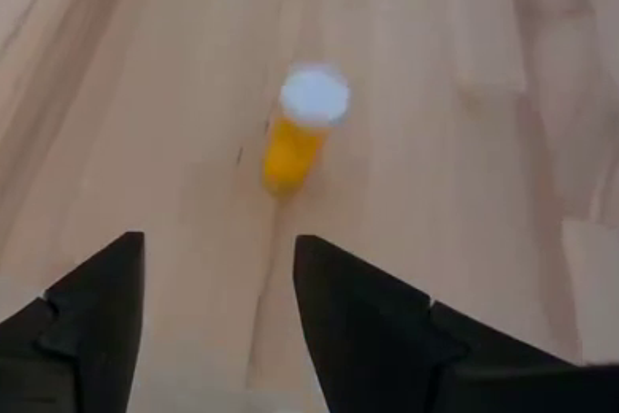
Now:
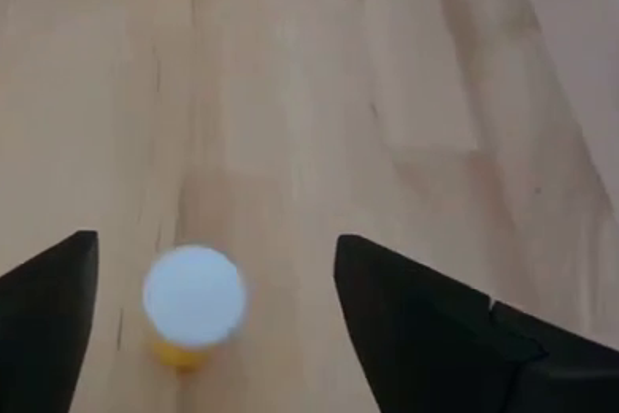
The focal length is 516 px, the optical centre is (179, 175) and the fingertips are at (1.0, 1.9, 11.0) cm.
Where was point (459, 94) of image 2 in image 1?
[516, 54]
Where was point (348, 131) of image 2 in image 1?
[423, 67]
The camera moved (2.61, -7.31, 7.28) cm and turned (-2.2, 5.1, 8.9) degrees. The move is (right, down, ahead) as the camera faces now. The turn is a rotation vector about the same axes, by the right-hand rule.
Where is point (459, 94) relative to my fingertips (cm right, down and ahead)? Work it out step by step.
Match in image 1: (516, 54)
Lens distortion: small
Without the rotation = (516, 54) rotated by (2.2, -5.1, -8.9) degrees = (435, -6)
Parallax in y = -6 − 94 = -100 px
Pixels from centre = -6 − 175 = -181 px
Depth = (focal length × move down − pixels from centre × move ahead) ÷ parallax = (516 × (-7.31) − (-181) × 7.28) ÷ (-100) = (-3771.96 − (-1317.68)) ÷ (-100) = -2454.28 ÷ (-100) = 24.5 cm
Right of the camera = (x − centre x) × depth ÷ focal length = (459 − 179) × 24.5 ÷ 516 = 13.3 cm
Down from the camera = (y − centre y) × depth ÷ focal length = (94 − 175) × 24.5 ÷ 516 = -3.8 cm
Offset = (right, down, depth) − fingertips = (13.3, -3.8, 24.5) − (1.0, 1.9, 11.0) = (12.3, -5.7, 13.5) cm
If I closed now, would that point be between the fingertips? no
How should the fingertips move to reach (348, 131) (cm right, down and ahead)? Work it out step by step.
Match in image 1: (423, 67)
Lens distortion: small
Without the rotation = (423, 67) rotated by (2.2, -5.1, -8.9) degrees = (351, 18)
Parallax in y = 18 − 131 = -113 px
Pixels from centre = 18 − 175 = -157 px
Depth = (focal length × move down − pixels from centre × move ahead) ÷ parallax = (516 × (-7.31) − (-157) × 7.28) ÷ (-113) = (-3771.96 − (-1142.96)) ÷ (-113) = -2629 ÷ (-113) = 23.3 cm
Right of the camera = (x − centre x) × depth ÷ focal length = (348 − 179) × 23.3 ÷ 516 = 7.6 cm
Down from the camera = (y − centre y) × depth ÷ focal length = (131 − 175) × 23.3 ÷ 516 = -2.0 cm
Offset = (right, down, depth) − fingertips = (7.6, -2.0, 23.3) − (1.0, 1.9, 11.0) = (6.6, -3.9, 12.3) cm
If I closed now, would that point be between the fingertips? no
